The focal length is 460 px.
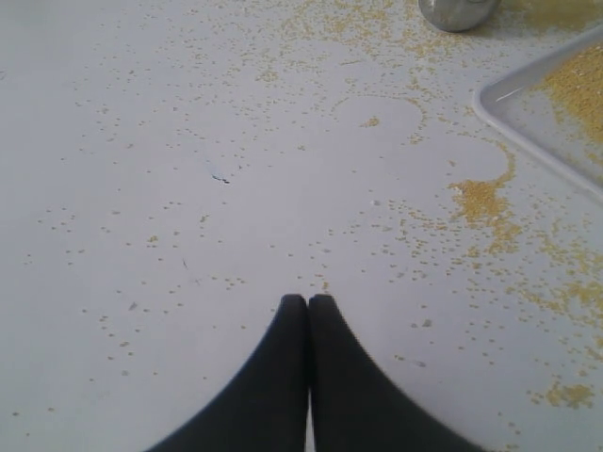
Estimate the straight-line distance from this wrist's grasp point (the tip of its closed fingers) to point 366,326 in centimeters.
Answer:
12.7

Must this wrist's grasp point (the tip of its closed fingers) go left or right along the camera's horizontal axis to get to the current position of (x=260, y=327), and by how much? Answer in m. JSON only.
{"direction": "left", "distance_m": 0.023}

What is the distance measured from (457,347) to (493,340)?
0.018 metres

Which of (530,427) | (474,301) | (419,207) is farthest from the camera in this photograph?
(419,207)

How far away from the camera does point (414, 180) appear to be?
11.96 inches

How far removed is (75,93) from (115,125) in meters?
0.065

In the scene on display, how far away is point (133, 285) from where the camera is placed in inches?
10.35

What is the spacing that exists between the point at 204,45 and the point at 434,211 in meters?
0.272

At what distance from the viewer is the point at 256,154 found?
1.080 feet

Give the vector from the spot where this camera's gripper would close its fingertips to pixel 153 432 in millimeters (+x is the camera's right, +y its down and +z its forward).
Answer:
(-69, 71, 93)

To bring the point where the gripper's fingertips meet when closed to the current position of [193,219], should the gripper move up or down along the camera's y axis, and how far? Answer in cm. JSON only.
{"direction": "up", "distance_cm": 2.3}

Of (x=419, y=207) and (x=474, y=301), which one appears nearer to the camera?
(x=474, y=301)

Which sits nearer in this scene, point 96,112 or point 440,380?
point 440,380

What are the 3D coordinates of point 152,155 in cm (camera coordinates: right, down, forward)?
(-10.7, -3.5, 33.4)

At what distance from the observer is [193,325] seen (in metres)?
0.245

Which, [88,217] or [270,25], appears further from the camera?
[270,25]

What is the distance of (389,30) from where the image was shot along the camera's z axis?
0.430m

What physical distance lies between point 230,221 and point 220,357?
0.087 metres

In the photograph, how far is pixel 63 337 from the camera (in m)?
0.245

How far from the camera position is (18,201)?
312 millimetres

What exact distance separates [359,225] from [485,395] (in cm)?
11.2

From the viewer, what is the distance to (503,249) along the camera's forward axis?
26.5 cm

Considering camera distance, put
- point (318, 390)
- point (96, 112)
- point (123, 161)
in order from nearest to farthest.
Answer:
point (318, 390), point (123, 161), point (96, 112)

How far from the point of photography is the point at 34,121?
369 millimetres

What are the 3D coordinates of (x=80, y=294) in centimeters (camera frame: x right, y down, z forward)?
(-12.3, 5.0, 26.2)

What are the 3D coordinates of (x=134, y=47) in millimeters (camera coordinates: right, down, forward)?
(-156, -148, 438)

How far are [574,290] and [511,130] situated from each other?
126 mm
